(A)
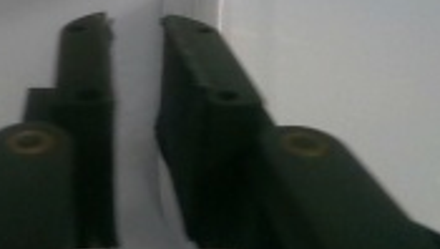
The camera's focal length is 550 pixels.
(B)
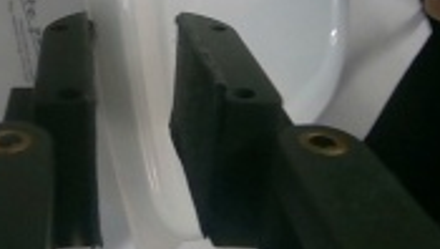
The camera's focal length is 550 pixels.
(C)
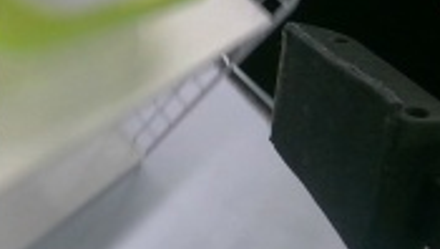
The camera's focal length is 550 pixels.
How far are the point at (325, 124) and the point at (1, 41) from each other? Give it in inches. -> 4.7
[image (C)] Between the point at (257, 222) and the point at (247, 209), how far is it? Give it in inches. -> 0.6
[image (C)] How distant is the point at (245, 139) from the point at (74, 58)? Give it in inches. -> 15.6
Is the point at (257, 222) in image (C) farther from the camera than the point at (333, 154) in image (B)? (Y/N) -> Y
